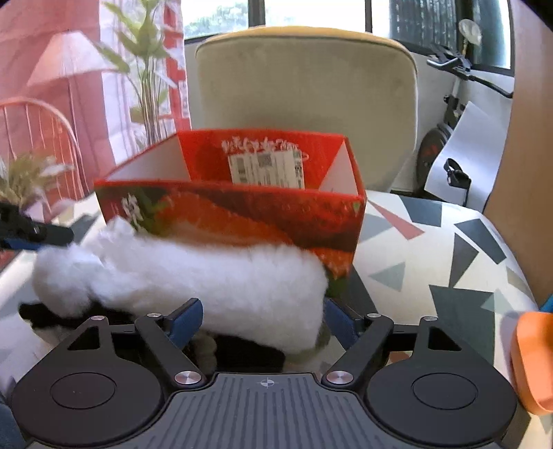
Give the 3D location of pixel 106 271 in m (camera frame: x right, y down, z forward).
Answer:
(-0.131, 0.025, 0.187)

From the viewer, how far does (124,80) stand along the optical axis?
55.2 centimetres

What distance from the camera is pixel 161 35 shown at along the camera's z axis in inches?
23.42

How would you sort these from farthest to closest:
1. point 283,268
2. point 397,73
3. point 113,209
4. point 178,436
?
point 397,73, point 113,209, point 283,268, point 178,436

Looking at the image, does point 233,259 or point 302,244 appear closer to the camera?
point 233,259

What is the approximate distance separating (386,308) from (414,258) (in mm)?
113

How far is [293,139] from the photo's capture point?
0.40 m

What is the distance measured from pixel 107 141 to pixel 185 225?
534 millimetres

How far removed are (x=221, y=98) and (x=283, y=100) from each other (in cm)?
12.7

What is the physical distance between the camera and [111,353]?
61 millimetres

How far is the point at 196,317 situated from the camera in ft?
0.39

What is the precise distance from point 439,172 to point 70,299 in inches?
48.98

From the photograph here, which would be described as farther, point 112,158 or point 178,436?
point 112,158

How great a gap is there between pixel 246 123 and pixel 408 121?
0.32 meters

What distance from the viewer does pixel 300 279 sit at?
0.19 m

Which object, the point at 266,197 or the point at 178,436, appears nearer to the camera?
the point at 178,436

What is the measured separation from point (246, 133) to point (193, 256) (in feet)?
0.94

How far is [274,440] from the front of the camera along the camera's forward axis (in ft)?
0.12

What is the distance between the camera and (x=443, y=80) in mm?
1127

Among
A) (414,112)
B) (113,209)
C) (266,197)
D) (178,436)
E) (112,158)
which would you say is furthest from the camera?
(112,158)

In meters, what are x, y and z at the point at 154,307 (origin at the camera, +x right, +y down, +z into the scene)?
(-0.082, 0.050, 0.179)

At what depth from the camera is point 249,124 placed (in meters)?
0.47

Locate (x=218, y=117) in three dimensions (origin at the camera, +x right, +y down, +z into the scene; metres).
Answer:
(-0.093, -0.255, 0.483)
